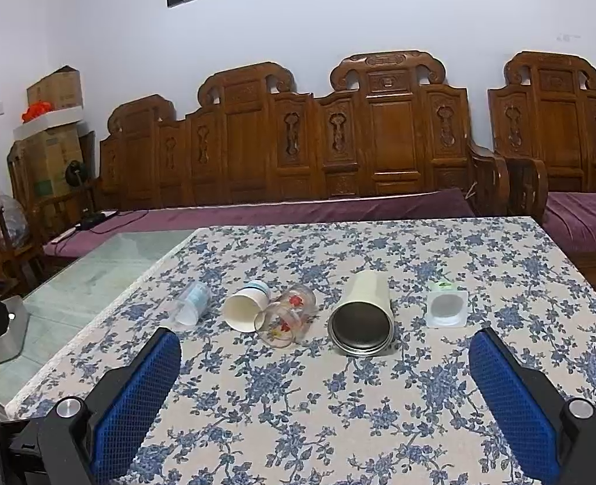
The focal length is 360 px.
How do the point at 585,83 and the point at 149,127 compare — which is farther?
the point at 149,127

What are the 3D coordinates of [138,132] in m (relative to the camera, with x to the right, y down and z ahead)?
(-0.956, -0.639, 1.903)

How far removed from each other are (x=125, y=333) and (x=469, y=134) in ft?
4.90

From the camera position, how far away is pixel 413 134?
1.49m

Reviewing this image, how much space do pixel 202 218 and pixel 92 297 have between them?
2.802ft

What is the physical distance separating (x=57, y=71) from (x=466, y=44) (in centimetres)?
240.1

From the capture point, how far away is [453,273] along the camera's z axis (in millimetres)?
656

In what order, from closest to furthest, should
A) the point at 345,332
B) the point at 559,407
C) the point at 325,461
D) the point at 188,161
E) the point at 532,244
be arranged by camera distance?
the point at 559,407, the point at 325,461, the point at 345,332, the point at 532,244, the point at 188,161

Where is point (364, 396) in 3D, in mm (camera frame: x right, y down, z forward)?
(82, 195, 418)

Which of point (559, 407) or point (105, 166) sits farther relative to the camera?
point (105, 166)

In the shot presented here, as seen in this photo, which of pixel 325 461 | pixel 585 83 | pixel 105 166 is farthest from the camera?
pixel 105 166

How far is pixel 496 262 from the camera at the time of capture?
25.92 inches

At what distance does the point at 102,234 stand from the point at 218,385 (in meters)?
1.44

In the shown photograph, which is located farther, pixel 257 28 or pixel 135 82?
pixel 135 82

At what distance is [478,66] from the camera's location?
4.398 feet

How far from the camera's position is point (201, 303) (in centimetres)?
62.8

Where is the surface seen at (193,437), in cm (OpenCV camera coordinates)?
(-13.3, 24.1, 38.5)

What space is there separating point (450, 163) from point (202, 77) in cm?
133.8

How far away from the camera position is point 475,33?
50.57 inches

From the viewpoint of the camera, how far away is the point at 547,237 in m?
0.71

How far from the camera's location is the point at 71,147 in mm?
1891

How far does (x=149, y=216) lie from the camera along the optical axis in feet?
5.80

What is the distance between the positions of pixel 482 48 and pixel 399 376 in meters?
1.54
